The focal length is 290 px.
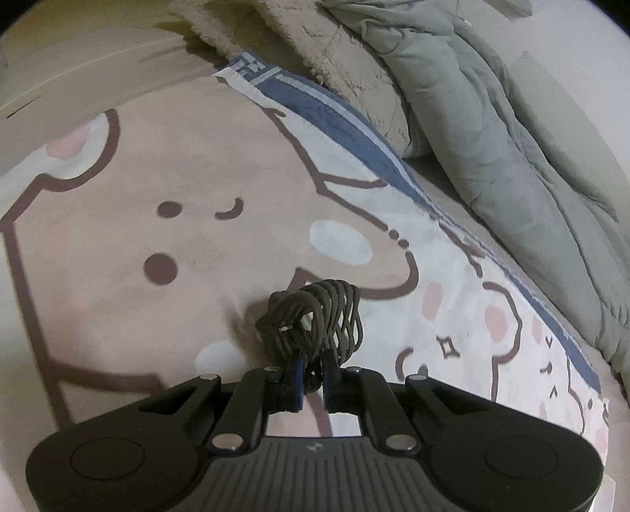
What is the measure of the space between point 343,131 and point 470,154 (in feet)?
0.73

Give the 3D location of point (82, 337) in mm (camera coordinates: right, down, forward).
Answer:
(-140, 28, 136)

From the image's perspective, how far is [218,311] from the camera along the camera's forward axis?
0.20m

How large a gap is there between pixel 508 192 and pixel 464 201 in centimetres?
9.0

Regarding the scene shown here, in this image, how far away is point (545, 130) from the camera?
0.51 m

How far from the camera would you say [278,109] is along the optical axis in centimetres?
31.7

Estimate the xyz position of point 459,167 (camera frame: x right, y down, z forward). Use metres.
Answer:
(0.241, -0.206, 0.424)

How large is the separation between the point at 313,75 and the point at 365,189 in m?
0.18

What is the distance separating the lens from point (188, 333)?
0.18 metres

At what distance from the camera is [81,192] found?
0.16 m

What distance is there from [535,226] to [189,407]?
60.3cm

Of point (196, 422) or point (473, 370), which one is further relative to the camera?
point (473, 370)

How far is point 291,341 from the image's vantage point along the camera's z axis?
6.09 inches

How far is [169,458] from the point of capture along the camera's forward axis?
5.1 centimetres

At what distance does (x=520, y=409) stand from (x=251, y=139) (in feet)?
1.47

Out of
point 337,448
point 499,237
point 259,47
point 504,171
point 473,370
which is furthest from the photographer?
point 499,237

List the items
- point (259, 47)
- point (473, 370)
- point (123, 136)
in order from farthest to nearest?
point (259, 47) → point (473, 370) → point (123, 136)

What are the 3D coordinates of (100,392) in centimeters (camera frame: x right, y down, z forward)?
(-12.4, 5.8, 13.0)

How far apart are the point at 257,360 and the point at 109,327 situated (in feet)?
0.34

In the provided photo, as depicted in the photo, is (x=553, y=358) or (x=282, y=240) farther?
(x=553, y=358)

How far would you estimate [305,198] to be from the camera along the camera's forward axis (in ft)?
0.94

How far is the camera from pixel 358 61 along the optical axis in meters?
0.32

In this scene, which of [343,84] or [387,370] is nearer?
[387,370]
